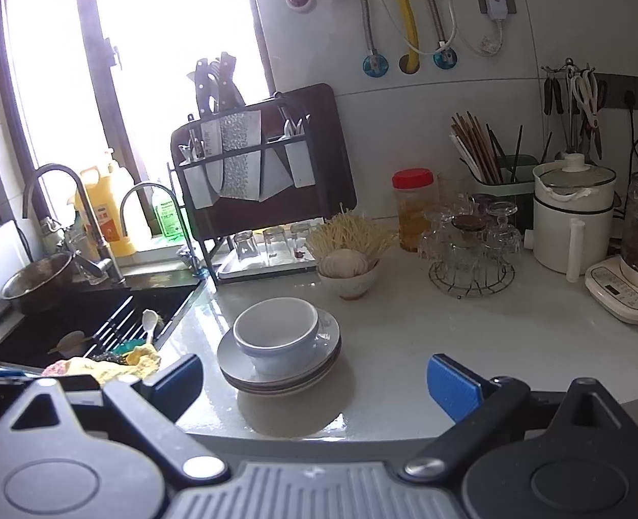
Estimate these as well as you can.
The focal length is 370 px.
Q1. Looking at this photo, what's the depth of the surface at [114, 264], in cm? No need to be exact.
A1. 97

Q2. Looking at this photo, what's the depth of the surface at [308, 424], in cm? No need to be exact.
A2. 45

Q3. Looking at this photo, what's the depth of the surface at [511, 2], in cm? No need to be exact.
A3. 61

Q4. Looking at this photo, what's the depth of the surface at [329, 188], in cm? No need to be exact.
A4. 82

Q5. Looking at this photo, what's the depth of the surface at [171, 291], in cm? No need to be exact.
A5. 91

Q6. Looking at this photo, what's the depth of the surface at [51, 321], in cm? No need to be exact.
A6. 102

